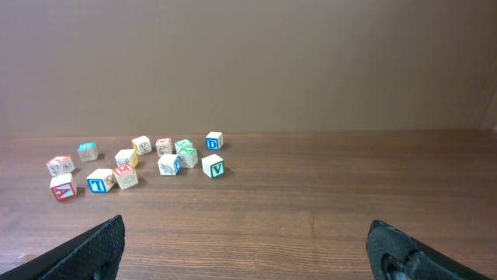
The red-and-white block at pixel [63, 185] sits 44.4 cm from the gripper's fingertips.
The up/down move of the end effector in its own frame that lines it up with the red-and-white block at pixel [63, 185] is 17.1 cm down.
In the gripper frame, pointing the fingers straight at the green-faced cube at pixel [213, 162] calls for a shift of 6.1 cm to the left and 15.5 cm down.
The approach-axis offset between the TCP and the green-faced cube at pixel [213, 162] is 32.1 cm.
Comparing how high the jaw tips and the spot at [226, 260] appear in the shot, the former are higher.
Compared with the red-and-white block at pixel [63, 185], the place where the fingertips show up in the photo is lower.
